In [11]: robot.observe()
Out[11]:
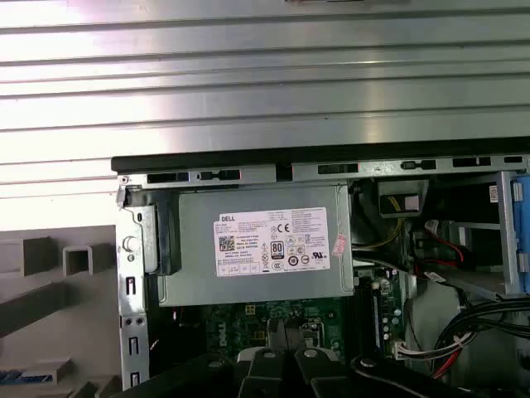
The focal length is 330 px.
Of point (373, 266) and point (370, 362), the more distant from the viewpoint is point (373, 266).
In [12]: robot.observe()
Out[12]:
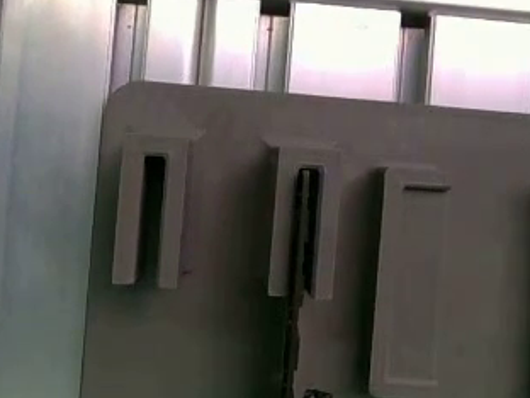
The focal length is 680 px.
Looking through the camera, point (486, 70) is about 19 cm away.
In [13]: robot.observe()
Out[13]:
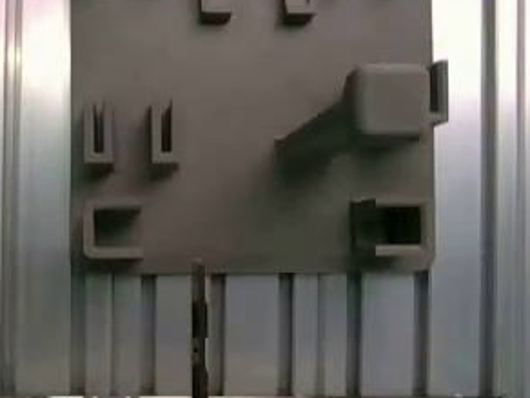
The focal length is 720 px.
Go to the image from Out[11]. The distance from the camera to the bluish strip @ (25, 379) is 34 cm.
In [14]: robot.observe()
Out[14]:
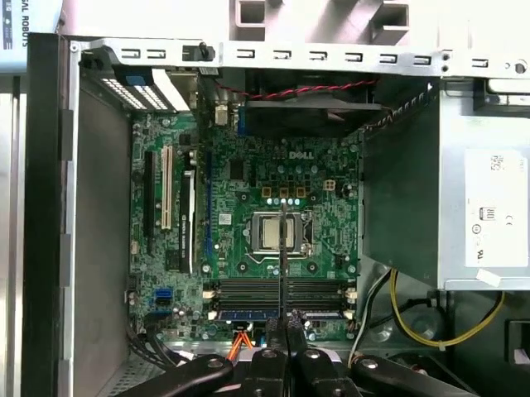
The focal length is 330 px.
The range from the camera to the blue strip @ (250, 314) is 34 cm.
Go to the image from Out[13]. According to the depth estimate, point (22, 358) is 39 cm from the camera.
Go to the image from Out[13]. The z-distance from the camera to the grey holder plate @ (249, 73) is 42 cm.
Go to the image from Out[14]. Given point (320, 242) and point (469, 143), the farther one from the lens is point (320, 242).
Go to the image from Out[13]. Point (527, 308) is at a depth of 44 cm.
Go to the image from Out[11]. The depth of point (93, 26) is 38 cm.
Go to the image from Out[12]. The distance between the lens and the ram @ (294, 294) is 16 cm.
